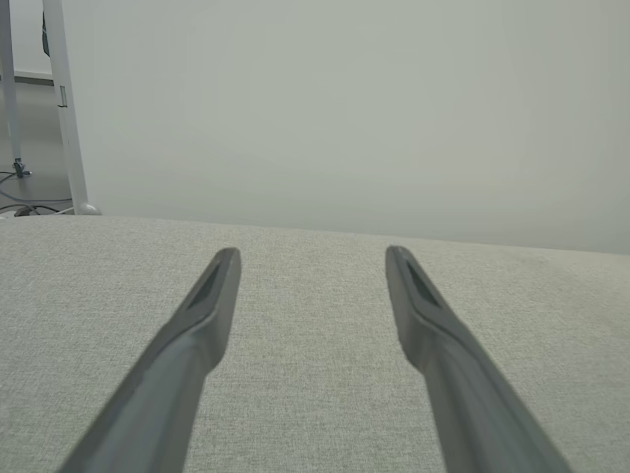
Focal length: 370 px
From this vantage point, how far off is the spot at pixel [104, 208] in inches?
Around 22.5 in

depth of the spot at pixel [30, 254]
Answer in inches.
Around 12.7 in

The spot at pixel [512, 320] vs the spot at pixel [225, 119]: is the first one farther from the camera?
No

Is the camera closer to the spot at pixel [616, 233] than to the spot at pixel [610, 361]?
No

